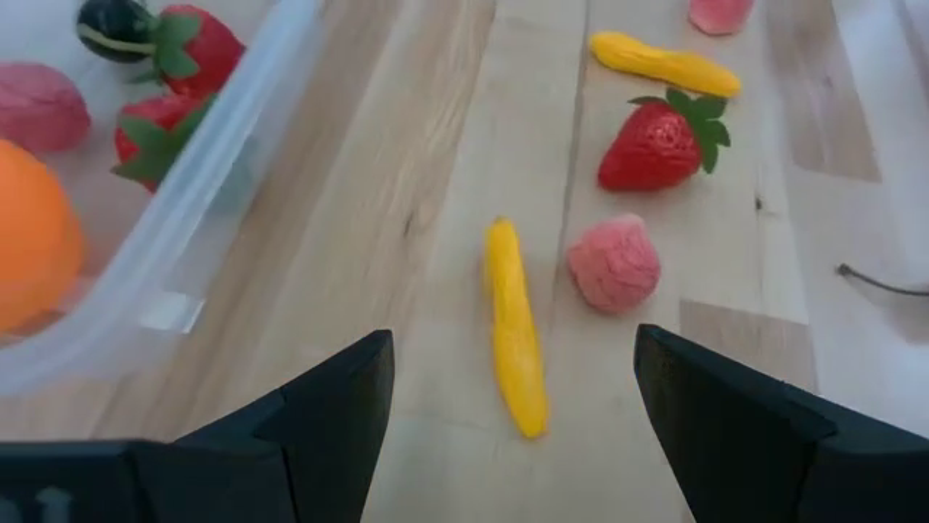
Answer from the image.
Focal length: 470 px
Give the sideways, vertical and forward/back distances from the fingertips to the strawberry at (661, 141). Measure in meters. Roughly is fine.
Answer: Right: 0.06m, up: 0.04m and forward: 0.07m.
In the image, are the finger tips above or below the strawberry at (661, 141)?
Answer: Below.
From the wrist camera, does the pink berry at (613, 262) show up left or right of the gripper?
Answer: Right.
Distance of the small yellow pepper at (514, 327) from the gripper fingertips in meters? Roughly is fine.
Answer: 0.03m.
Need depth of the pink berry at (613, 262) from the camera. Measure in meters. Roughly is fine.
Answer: 0.14m.
